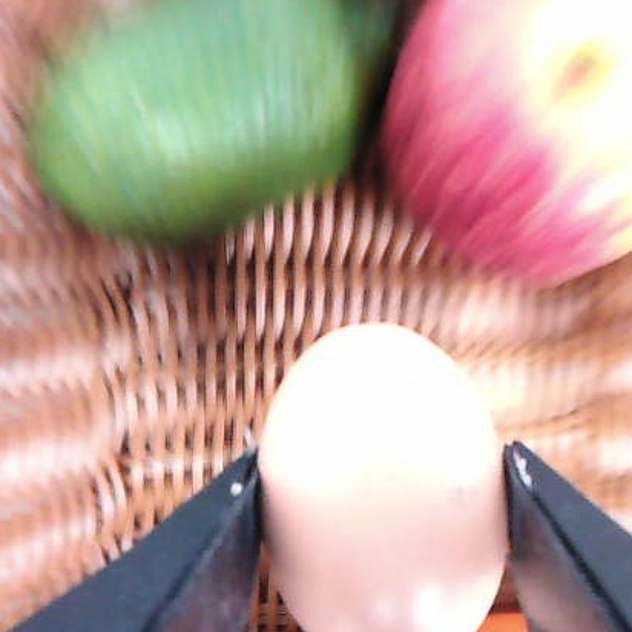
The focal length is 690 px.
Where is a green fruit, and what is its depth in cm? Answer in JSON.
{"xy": [189, 115], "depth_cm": 13.6}
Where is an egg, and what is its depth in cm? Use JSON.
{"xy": [382, 473], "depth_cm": 10.1}
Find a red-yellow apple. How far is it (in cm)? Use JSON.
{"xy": [577, 86], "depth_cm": 12.8}
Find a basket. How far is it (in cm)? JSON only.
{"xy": [75, 376], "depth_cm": 17.2}
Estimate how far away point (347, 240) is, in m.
0.192
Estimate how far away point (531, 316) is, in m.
0.197
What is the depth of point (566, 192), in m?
0.129
